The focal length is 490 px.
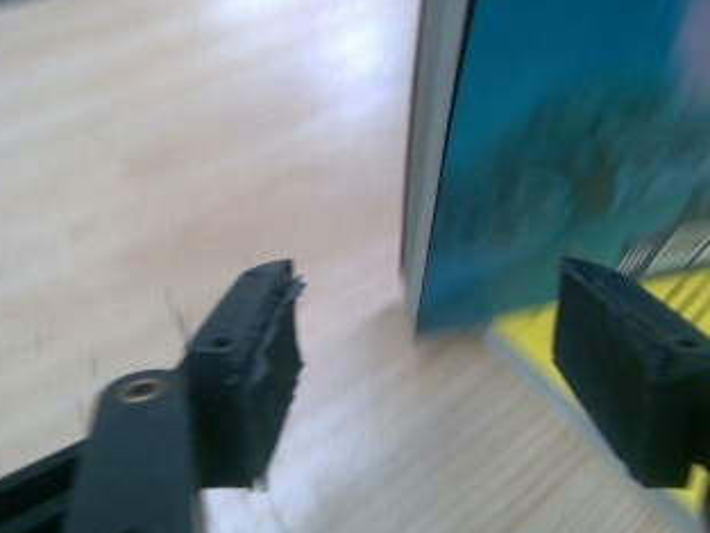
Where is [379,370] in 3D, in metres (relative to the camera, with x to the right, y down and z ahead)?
(0.010, 0.041, 0.195)

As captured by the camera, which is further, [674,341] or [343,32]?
[343,32]

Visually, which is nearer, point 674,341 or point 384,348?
point 674,341

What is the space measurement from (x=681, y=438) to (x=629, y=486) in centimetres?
12.2

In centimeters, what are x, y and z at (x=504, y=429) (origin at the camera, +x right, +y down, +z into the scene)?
(5.7, 6.2, 18.3)

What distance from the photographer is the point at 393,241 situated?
0.229 meters

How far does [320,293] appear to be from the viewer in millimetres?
213

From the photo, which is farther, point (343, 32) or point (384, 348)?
point (343, 32)

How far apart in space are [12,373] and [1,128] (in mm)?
145

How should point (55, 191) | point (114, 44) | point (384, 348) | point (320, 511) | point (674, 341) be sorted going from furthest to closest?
point (114, 44), point (55, 191), point (384, 348), point (320, 511), point (674, 341)

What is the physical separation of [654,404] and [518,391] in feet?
0.404

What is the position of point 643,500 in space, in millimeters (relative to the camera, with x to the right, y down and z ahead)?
(103, 83, 170)

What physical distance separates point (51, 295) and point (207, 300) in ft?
0.213

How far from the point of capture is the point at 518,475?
174 millimetres

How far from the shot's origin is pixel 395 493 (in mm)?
170

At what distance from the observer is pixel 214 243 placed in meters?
0.226

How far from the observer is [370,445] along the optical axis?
0.179 meters

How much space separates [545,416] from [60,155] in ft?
0.849

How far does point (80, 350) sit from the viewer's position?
0.646 ft

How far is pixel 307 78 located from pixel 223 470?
0.263 m

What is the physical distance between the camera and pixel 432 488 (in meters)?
0.171

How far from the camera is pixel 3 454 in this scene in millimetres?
176

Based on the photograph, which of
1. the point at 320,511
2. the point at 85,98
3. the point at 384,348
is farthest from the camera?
the point at 85,98
